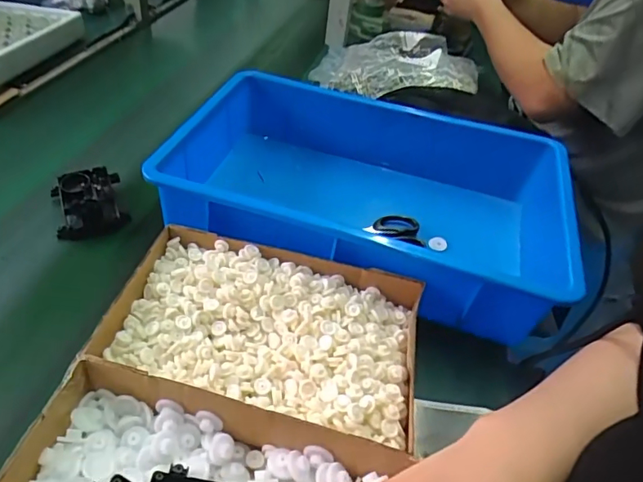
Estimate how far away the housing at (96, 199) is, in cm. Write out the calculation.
Edge pixels: (57, 231), (131, 218)
Real span: about 9.0 cm
Apparent span = sqrt((131 - 57)^2 + (231 - 218)^2) = 75 px
Focal length: about 500 px
Distance from the camera = focal length * real span / apparent span = 500 * 9.0 / 75 = 60.0 cm
